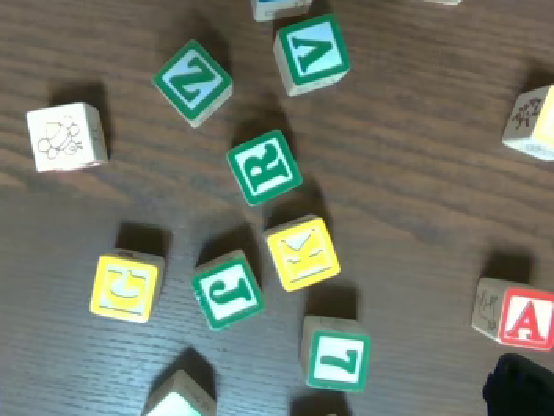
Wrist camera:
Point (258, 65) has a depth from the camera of 28.2cm.
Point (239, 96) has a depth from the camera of 28.2cm.
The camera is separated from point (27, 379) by 27.8cm.
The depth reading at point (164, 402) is 25.6cm.
